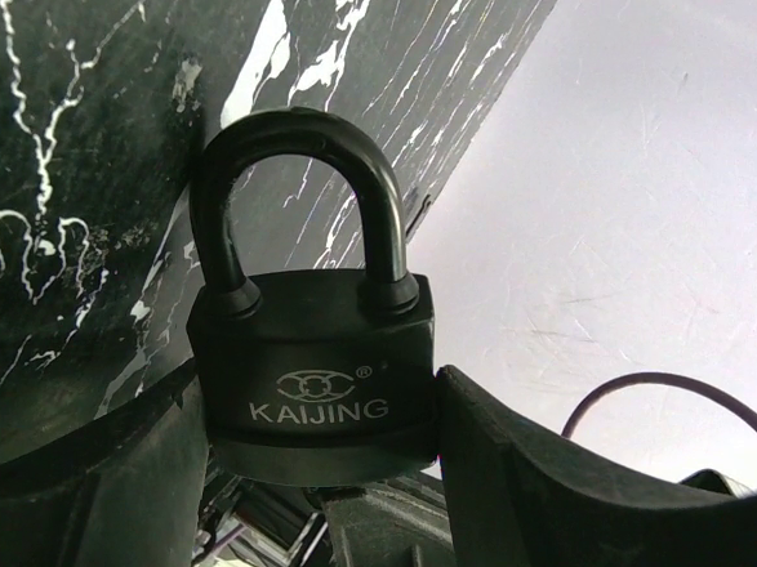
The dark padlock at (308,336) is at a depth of 11 cm.
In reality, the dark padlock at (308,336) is 5 cm wide.
